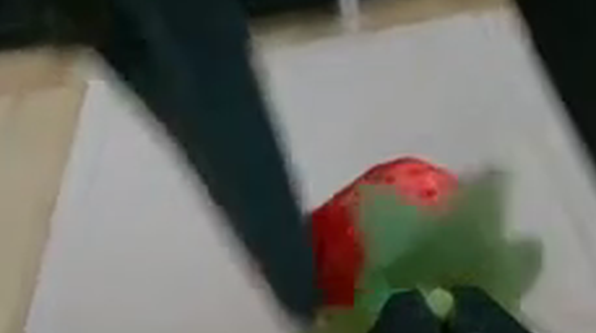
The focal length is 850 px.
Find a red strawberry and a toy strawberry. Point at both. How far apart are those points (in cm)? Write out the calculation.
Red strawberry: pixel (420, 183), depth ~ 12.4 cm
Toy strawberry: pixel (409, 235), depth ~ 12.2 cm
Difference in the image plane ~ 0.8 cm
Depth difference = 12.4 - 12.2 = 0.2 cm
Straight-line distance = sqrt(difference in the image plane**2 + depth difference**2) = sqrt(0.8**2 + 0.2**2) = 0.8 cm
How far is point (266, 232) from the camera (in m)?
0.121
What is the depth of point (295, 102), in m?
0.454
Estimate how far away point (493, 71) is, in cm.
45.7
